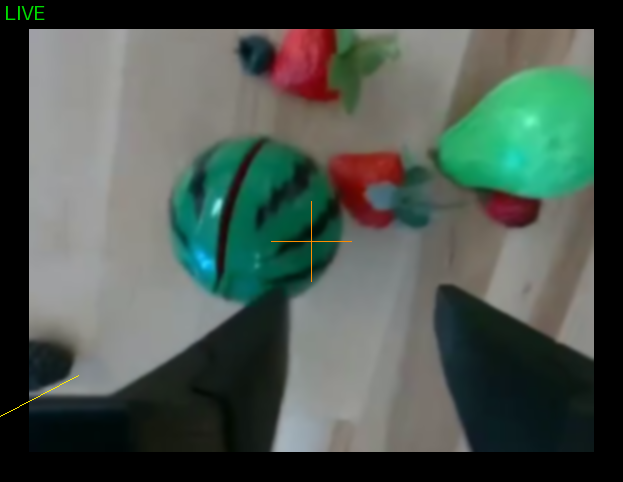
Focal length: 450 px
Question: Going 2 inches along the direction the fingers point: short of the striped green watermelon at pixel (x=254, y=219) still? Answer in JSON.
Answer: {"value": false}

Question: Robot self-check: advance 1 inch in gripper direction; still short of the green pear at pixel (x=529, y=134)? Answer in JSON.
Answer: {"value": true}

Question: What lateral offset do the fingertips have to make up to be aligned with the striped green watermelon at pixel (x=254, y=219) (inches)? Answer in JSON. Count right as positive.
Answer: {"right_in": -1.3}

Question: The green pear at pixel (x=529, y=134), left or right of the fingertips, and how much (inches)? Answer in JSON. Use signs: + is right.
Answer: {"right_in": 2.3}

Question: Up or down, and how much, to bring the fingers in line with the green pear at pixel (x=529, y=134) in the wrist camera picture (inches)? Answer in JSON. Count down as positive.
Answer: {"down_in": -1.3}

